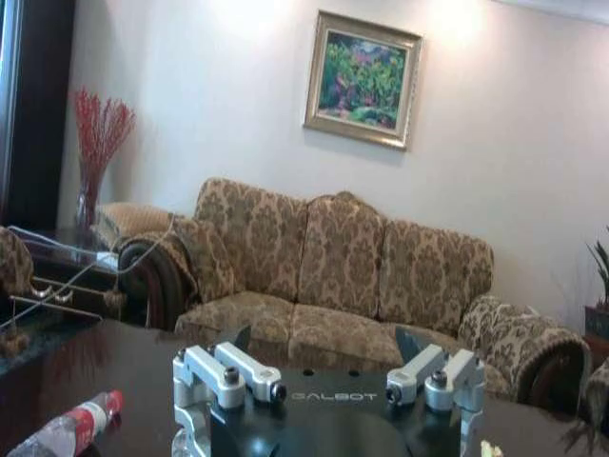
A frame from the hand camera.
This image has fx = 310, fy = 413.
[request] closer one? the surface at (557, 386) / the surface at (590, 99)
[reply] The surface at (557, 386)
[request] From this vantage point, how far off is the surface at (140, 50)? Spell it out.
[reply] Two hundred twenty-eight centimetres
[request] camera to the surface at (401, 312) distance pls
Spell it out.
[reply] One hundred ninety-four centimetres
